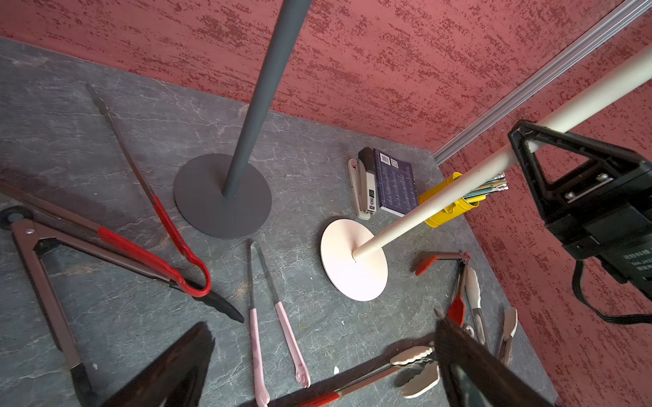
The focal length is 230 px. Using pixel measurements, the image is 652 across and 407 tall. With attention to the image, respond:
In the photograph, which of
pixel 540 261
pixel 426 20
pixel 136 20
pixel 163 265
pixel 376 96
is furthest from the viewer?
pixel 540 261

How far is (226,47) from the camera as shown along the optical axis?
1.287ft

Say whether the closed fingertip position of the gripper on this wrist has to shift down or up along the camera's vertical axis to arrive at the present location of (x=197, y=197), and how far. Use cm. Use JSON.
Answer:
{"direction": "up", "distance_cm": 5.6}

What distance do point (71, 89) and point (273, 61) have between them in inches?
12.74

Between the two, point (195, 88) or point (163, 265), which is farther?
point (195, 88)

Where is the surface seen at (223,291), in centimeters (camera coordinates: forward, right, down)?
(29.4, -12.8, 10.8)

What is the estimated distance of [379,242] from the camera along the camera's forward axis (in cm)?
37.8

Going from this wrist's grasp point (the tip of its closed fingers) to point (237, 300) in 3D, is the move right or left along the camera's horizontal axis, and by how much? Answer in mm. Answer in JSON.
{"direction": "left", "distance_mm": 112}

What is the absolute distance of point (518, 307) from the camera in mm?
663

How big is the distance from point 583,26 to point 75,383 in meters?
1.024

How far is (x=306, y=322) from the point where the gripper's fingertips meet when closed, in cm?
26.1

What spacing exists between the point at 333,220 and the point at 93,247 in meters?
0.331

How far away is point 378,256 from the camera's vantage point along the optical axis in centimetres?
45.6

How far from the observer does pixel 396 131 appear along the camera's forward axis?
69.1cm

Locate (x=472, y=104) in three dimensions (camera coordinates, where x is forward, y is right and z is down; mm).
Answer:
(672, 439, -267)

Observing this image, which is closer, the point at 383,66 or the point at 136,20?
the point at 136,20

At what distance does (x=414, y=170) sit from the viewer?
2.342ft

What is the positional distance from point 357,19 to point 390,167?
0.335 metres

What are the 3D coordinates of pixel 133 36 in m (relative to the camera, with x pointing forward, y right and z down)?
(0.351, -0.292, -0.238)

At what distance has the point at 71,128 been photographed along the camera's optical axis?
291 millimetres

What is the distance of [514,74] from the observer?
61.0 cm

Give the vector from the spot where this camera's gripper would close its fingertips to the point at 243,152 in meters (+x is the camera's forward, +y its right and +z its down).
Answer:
(0.183, -0.097, -0.107)

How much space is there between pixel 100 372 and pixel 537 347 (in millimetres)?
919

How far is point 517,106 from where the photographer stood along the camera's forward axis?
679mm

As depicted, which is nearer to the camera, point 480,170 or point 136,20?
point 480,170

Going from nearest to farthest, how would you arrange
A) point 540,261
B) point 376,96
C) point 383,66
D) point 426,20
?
1. point 426,20
2. point 383,66
3. point 376,96
4. point 540,261

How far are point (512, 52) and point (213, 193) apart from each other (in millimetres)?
720
